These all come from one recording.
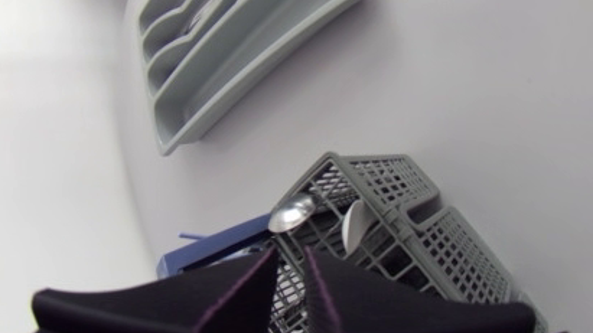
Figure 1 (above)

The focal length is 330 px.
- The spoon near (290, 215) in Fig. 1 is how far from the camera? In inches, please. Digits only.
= 7.2
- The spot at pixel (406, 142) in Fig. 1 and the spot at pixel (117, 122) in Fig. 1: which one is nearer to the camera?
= spot at pixel (406, 142) in Fig. 1
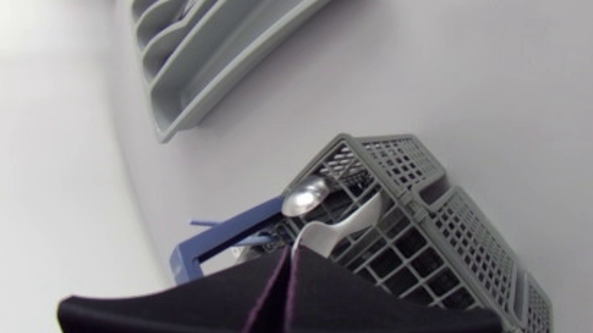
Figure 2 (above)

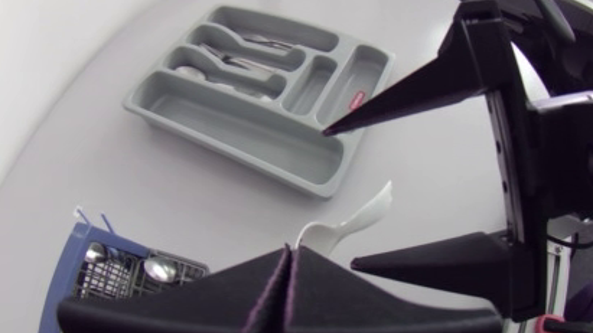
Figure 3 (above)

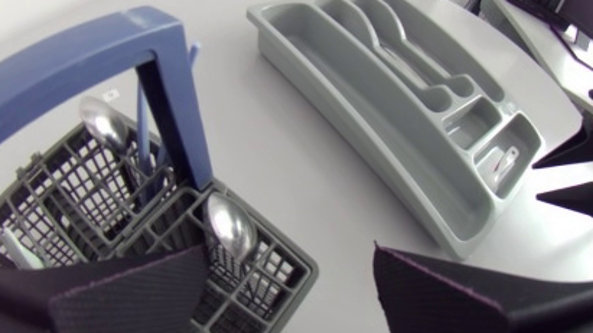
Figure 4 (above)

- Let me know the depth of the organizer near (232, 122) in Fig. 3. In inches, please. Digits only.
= 19.3
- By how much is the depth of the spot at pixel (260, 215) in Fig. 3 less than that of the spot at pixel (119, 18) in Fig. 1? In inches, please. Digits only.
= 18.3
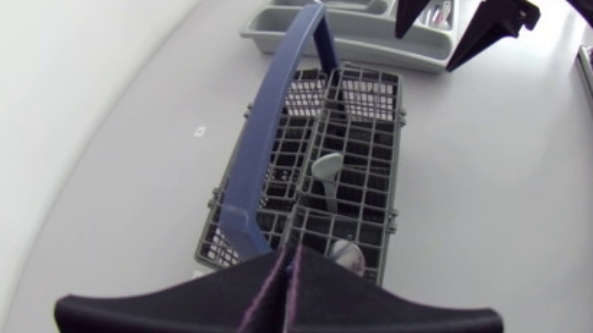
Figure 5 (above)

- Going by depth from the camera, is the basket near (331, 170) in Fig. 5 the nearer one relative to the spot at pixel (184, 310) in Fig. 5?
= No
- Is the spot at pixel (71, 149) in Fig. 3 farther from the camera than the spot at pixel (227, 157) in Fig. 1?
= Yes
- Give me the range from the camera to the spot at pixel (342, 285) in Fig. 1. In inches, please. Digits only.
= 2.7
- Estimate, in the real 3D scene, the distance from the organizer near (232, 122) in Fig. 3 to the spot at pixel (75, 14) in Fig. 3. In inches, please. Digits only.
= 19.1
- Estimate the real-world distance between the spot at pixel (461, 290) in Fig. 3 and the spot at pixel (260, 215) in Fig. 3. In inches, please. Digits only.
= 12.3
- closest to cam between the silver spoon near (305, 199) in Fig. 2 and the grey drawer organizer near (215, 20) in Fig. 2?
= silver spoon
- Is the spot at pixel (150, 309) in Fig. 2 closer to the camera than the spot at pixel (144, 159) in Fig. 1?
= Yes
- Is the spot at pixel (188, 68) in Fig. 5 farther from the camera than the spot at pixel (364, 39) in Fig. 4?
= Yes
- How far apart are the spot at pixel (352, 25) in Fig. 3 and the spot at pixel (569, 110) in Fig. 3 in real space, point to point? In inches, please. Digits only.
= 22.2
